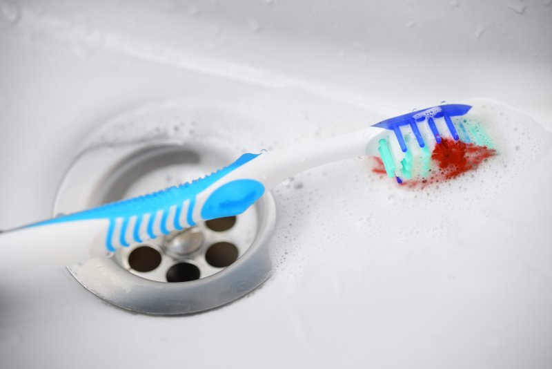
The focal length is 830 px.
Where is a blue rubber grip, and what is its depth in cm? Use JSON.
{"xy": [170, 201], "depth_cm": 21.2}
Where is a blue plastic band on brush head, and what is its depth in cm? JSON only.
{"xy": [424, 117], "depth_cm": 22.5}
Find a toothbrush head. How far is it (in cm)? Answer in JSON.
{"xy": [432, 145], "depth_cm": 22.6}
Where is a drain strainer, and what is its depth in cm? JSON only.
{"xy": [179, 252], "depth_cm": 23.8}
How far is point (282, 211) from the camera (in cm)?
23.4
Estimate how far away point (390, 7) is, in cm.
23.6
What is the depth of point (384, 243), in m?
0.22
